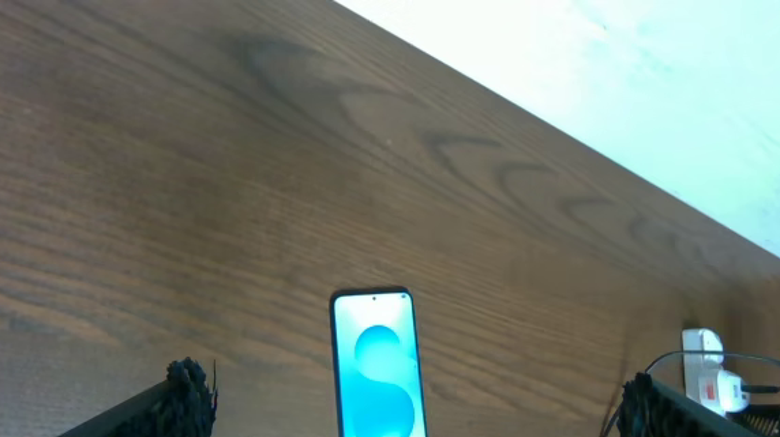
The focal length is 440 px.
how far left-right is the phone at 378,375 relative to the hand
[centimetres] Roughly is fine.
About 3cm to the left.

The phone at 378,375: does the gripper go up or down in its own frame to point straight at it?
You'd move down.

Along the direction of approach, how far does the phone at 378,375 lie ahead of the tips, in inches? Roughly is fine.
8in along the approach axis.

